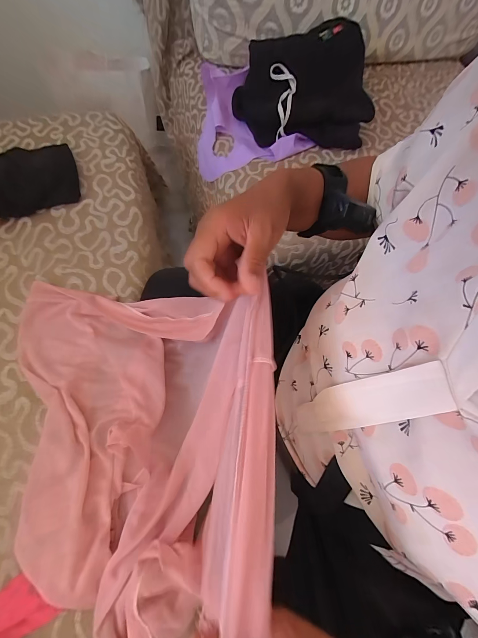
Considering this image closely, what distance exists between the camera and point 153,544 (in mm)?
314

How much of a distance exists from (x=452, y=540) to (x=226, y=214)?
0.29m

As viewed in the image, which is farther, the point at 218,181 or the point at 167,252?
the point at 167,252

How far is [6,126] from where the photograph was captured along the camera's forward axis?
23.77 inches

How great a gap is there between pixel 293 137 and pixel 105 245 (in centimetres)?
44.3

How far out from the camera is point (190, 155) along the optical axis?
0.78 m

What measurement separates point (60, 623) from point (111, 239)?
0.53m

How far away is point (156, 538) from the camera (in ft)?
1.06

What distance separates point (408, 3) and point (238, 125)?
0.48m

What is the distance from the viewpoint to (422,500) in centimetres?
20.6

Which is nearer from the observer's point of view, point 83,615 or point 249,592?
point 249,592

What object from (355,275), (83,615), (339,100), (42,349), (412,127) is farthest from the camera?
(412,127)

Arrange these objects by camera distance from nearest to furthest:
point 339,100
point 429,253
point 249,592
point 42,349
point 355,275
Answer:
point 249,592
point 429,253
point 355,275
point 42,349
point 339,100

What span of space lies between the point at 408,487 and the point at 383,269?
18.7 cm

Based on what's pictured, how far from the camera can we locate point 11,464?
1.189 ft

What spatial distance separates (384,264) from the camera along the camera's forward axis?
0.28m

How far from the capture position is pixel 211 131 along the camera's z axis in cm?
62.7

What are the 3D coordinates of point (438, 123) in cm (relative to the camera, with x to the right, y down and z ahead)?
(15.7, -15.3, 22.0)

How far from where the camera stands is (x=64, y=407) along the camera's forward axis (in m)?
0.38

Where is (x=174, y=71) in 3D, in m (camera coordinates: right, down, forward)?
(-0.163, -0.628, 0.712)

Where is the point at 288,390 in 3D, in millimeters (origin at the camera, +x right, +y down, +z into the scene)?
(66, 97, 378)

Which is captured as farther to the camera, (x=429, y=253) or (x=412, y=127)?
(x=412, y=127)

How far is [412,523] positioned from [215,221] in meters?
0.28
